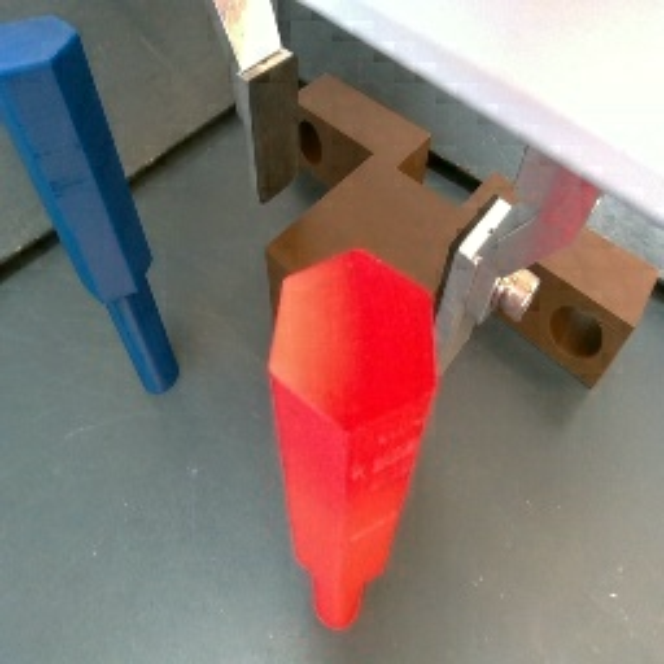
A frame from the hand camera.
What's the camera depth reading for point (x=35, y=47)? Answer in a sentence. In camera coordinates, point (x=35, y=47) has a depth of 9.1 centimetres.
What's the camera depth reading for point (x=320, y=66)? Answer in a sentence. In camera coordinates, point (x=320, y=66) has a depth of 27.5 centimetres.
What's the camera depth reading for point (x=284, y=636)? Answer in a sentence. In camera coordinates, point (x=284, y=636) has a depth of 12.4 centimetres.
